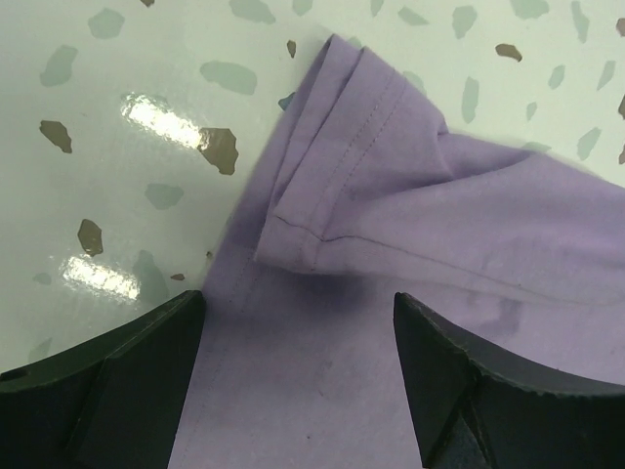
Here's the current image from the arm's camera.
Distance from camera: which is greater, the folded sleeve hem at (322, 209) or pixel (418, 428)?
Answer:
The folded sleeve hem at (322, 209), I'd say.
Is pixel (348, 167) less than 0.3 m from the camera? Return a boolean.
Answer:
true
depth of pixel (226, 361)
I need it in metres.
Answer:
Pixel (226, 361) sits about 0.161 m away.
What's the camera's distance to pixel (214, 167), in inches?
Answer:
Somewhere near 5.8 in.
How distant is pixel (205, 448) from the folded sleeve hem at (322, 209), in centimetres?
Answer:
My estimate is 11.6 cm.
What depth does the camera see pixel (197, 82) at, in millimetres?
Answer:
Roughly 142 mm.
